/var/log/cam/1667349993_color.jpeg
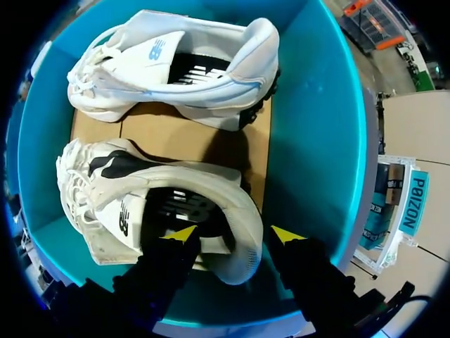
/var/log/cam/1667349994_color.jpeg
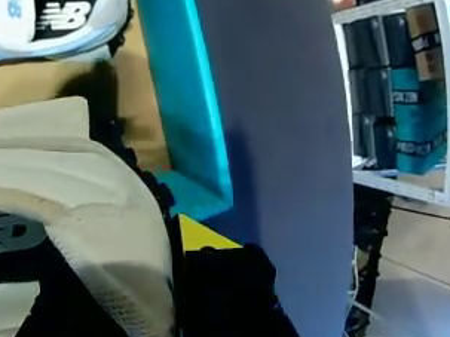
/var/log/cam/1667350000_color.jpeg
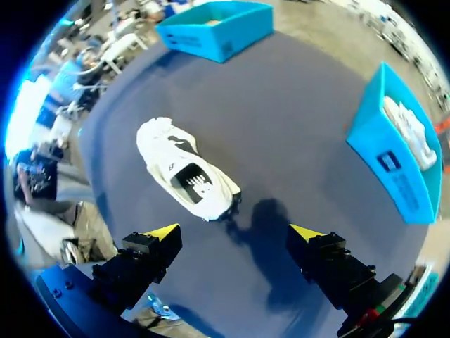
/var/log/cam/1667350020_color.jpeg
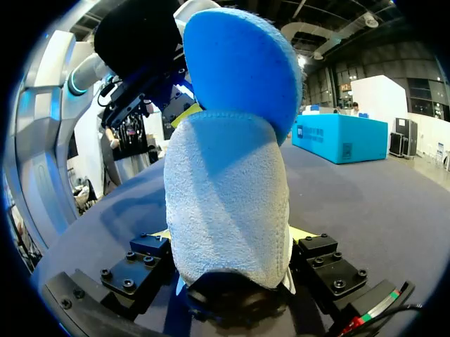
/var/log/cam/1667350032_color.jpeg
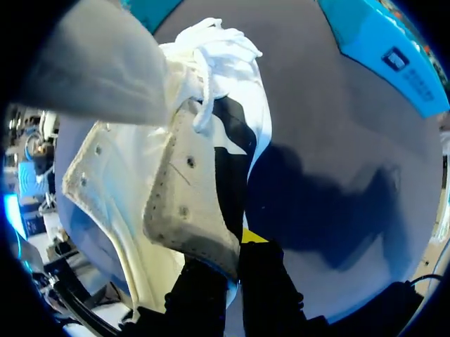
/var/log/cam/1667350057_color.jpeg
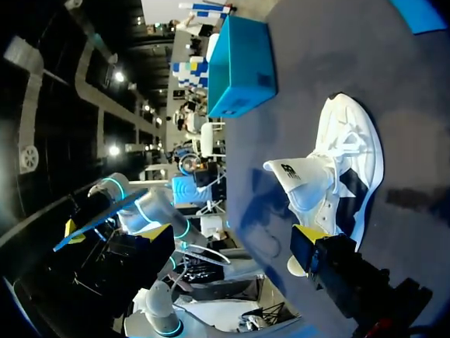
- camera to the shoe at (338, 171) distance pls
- Approximately 166 mm.
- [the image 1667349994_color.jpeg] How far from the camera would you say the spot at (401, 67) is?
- Approximately 1104 mm.
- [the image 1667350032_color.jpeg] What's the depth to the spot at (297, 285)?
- Approximately 169 mm.
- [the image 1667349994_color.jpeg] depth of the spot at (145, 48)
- Approximately 327 mm.
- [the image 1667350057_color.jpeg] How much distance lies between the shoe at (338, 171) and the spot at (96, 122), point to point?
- Approximately 6674 mm.
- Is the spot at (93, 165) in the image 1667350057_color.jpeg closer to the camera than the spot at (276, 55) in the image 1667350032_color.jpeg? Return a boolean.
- False
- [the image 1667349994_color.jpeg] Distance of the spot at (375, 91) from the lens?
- Approximately 1259 mm.
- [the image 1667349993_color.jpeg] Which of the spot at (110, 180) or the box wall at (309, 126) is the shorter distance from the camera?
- The spot at (110, 180).
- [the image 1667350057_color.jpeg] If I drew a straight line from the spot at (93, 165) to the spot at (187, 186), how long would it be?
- Approximately 4229 mm.
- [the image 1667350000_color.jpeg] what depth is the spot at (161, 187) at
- Approximately 318 mm.
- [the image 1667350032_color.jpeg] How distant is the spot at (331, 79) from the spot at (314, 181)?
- Approximately 160 mm.
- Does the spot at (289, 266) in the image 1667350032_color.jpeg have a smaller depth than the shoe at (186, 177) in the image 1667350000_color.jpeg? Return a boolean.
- True
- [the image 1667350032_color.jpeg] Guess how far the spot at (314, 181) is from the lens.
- Approximately 166 mm.
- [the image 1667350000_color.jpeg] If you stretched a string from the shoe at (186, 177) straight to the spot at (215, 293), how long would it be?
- Approximately 272 mm.
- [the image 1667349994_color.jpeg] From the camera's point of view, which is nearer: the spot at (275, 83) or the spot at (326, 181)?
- The spot at (275, 83).
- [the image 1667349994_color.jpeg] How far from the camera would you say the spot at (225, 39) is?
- Approximately 375 mm.
